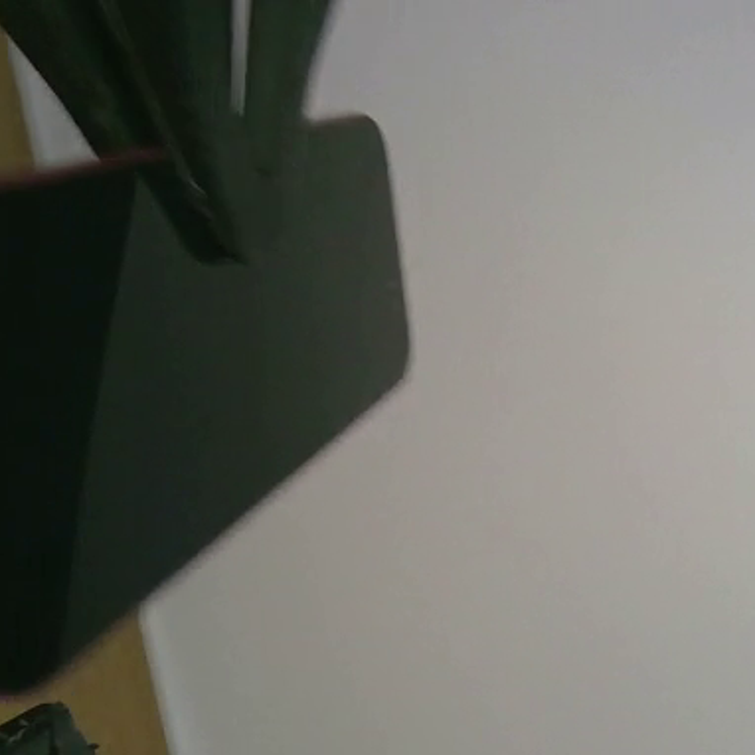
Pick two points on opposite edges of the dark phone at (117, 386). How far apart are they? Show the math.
Real span ≈ 6.8 cm
Edge pixels: (80, 171), (152, 590)
Span in pixels = √((152 − 80)² + (590 − 171)²) = 425 px
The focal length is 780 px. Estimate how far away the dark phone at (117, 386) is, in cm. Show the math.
Distance from the camera = focal length × real span / span in pixels = 780 × 6.8 / 425 = 12.5 cm
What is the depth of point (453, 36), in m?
0.501
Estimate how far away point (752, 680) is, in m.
0.504
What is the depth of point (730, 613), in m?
0.503
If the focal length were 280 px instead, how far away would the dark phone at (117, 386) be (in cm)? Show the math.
Distance from the camera = focal length × real span / span in pixels = 280 × 6.8 / 425 = 4.5 cm
